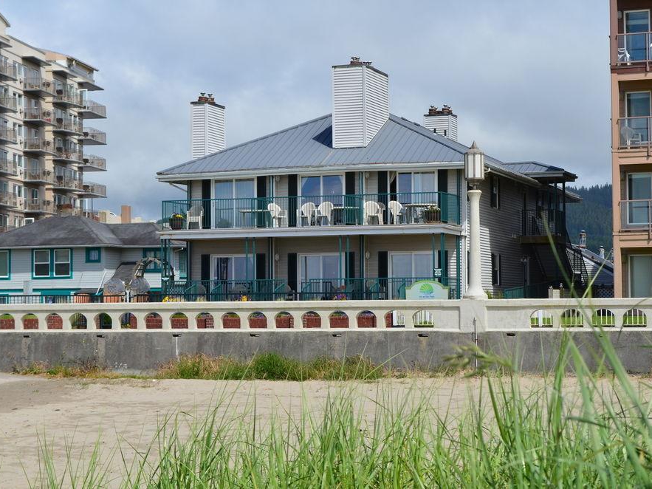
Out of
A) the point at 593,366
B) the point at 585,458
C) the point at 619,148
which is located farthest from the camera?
the point at 619,148

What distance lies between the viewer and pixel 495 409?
404 centimetres

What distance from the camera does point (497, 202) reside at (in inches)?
1528

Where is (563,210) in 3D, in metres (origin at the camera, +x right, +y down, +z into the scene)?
(9.63, -1.40, 41.68)

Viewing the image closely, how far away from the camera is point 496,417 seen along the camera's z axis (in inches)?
169

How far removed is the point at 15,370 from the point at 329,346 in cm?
779

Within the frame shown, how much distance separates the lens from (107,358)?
78.1 ft

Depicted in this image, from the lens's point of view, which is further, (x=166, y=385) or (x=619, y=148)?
(x=619, y=148)

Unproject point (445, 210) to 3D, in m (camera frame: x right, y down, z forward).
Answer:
(4.08, -1.17, 35.05)

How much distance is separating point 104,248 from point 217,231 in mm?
21931

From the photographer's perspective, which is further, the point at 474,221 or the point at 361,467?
the point at 474,221

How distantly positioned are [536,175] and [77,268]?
27.1 metres

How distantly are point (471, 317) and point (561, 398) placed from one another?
18.0 metres

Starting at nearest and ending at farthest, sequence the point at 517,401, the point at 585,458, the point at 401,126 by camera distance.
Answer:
1. the point at 585,458
2. the point at 517,401
3. the point at 401,126

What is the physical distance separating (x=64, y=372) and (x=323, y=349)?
618 centimetres

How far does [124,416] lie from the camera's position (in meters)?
17.0

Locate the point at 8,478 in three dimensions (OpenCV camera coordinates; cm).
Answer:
(-358, 264, 1164)

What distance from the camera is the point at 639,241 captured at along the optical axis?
3183 centimetres

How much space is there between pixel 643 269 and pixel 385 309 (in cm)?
1403

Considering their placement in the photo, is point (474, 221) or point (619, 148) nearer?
point (474, 221)

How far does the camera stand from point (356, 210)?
1389 inches

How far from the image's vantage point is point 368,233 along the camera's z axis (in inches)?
1347

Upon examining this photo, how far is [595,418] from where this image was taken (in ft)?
10.3
